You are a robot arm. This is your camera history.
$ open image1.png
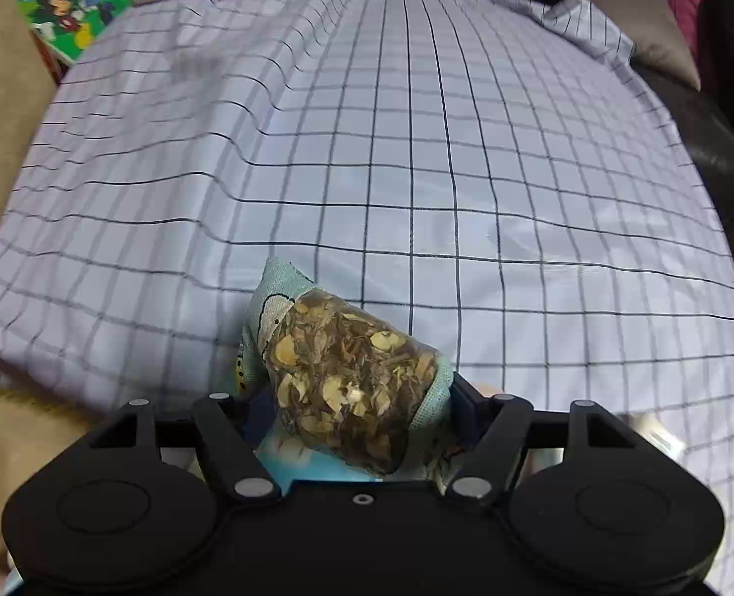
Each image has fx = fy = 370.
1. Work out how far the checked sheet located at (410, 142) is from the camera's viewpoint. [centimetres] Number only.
31
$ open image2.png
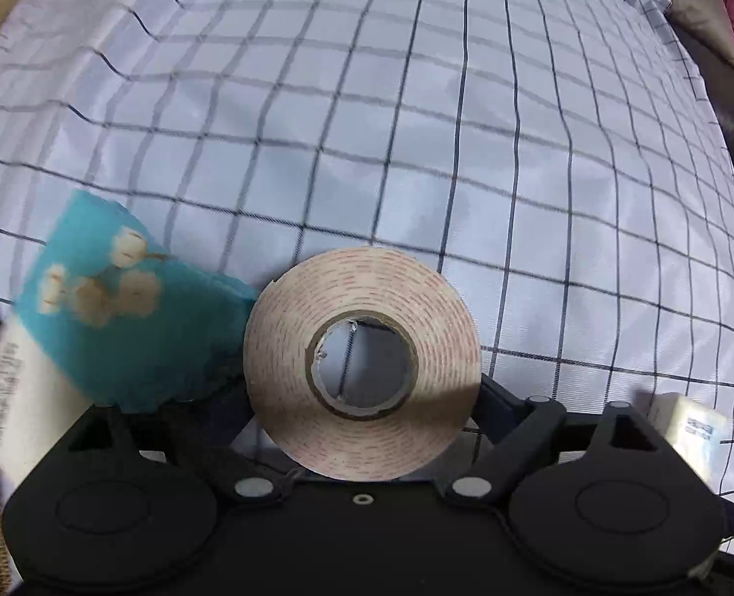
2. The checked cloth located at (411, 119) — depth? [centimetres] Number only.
18
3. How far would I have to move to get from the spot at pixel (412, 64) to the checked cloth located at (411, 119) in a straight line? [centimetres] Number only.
4
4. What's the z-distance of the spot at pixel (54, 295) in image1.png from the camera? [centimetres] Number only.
22
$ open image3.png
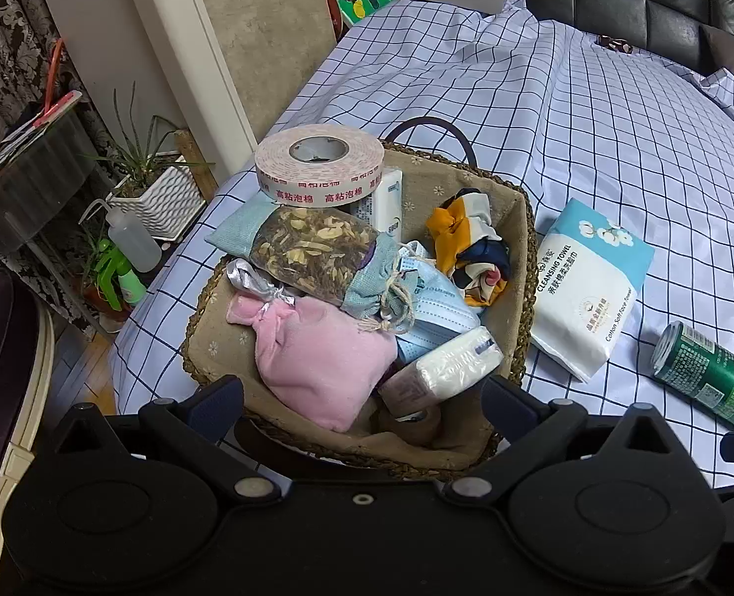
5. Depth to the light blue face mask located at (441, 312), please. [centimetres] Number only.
22
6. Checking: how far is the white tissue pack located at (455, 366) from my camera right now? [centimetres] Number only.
19
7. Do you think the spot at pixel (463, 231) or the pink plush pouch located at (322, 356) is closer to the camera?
pink plush pouch located at (322, 356)
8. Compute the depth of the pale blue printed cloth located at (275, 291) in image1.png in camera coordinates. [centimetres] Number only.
14
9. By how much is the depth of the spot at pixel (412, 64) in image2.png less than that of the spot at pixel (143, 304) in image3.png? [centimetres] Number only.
20
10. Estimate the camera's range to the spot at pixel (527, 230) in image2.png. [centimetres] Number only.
17
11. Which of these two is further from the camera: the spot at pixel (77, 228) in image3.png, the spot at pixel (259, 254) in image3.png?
spot at pixel (77, 228) in image3.png
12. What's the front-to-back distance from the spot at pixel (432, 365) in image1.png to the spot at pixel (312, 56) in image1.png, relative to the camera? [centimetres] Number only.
26
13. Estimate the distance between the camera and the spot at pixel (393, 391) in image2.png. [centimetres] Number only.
15
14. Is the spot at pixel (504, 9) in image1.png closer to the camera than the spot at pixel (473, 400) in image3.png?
no
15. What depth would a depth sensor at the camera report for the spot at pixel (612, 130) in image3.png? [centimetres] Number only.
40
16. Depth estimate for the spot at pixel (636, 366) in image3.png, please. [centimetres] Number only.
27
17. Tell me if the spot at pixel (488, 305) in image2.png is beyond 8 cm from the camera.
yes
